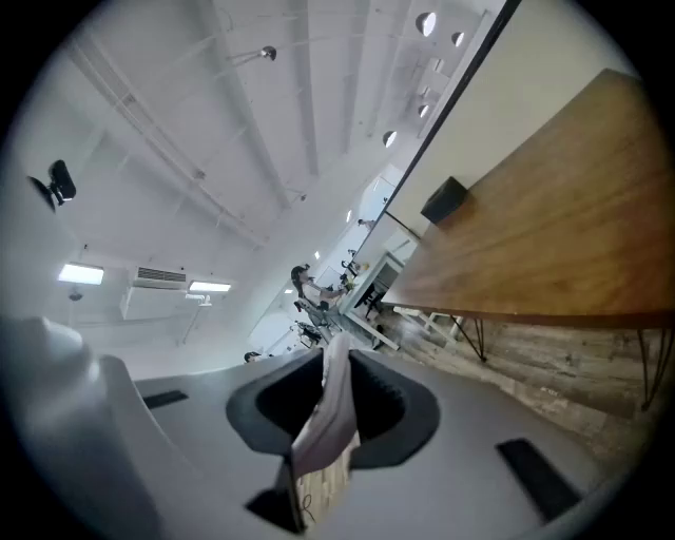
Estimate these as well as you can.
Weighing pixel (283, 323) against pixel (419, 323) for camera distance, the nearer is pixel (419, 323).
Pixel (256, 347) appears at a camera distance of four hundred thirty-two centimetres.
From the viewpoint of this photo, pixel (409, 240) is one hundred five centimetres away.
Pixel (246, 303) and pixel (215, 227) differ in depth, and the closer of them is pixel (215, 227).
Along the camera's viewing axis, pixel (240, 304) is four hundred twenty centimetres out.
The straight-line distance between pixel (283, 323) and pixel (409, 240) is four hundred forty-six centimetres.
